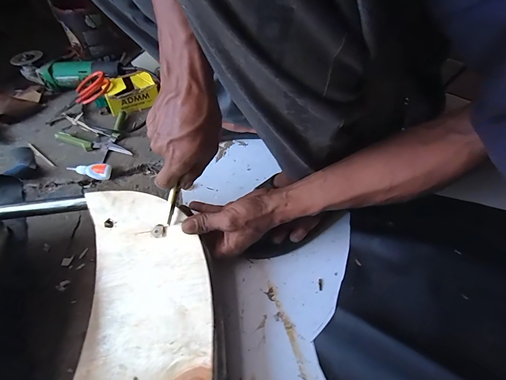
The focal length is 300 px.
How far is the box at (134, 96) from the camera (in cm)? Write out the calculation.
Endpoints: (105, 99), (158, 85)
Actual span ≈ 13.2 cm
Span in pixels = sqrt((158 - 105)^2 + (99 - 85)^2) = 55 px
Depth = focal length * actual span / span in pixels = 300 * 13.2 / 55 = 72.0 cm
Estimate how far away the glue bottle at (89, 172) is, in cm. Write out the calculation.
Endpoints: (66, 168), (111, 168)
Actual span ≈ 8.7 cm
Span in pixels = 111 - 66 = 45 px
Depth = focal length * actual span / span in pixels = 300 * 8.7 / 45 = 58.0 cm
